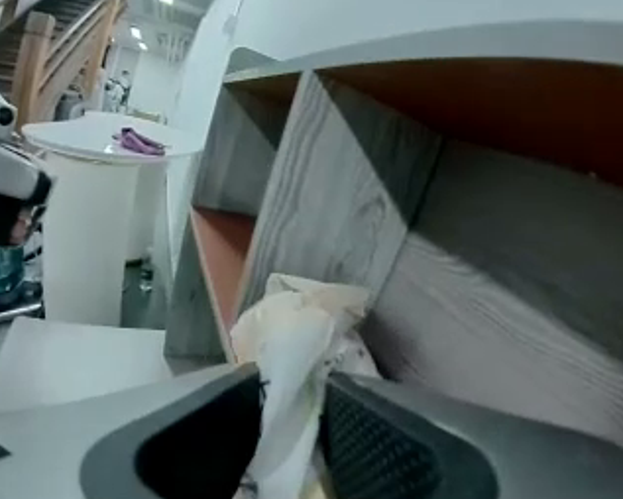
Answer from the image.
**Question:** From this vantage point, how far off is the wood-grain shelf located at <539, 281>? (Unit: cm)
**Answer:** 16.2

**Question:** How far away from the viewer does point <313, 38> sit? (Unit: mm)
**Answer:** 447

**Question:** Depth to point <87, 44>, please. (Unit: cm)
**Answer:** 224.0

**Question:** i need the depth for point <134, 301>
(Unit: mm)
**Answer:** 1223

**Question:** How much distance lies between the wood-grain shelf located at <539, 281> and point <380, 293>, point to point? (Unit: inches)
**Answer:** 5.4

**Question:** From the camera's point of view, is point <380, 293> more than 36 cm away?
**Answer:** No.

